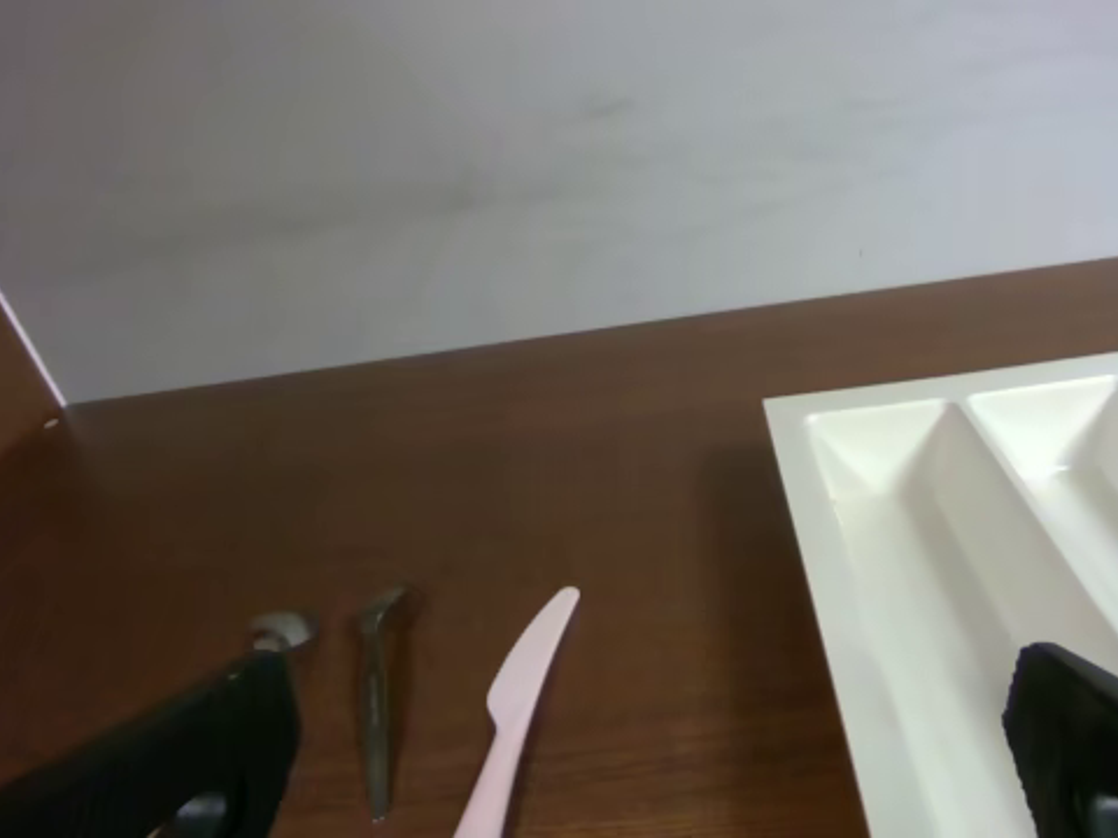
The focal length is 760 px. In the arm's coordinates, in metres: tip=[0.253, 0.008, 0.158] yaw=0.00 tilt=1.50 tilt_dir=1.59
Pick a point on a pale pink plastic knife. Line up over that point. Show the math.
Pale pink plastic knife: pixel (522, 673)
Where the gripper would land: below the picture
Gap right in the picture ≈ -0.080 m
Gap up in the picture ≈ 0.156 m
Picture right, in the arm's axes = (cos(yaw), sin(yaw)) = (cos(0.00), sin(0.00)) = (1.000, 0.000)
Picture up, in the arm's axes = (-sin(yaw), cos(yaw)) = (0.000, 1.000)
Move = gap right × picture right + gap up × picture up = -0.080 × (1.000, 0.000) + 0.156 × (0.000, 1.000) = (-0.080, 0.156) m
Target = tip + move = (0.253, 0.008) + (-0.080, 0.156) = (0.173, 0.164) m
Length of the move = √((-0.080)² + 0.156²) = 0.175 m
Already lined up (within 0.02 m)? 0.175 ≥ 0.02, so no
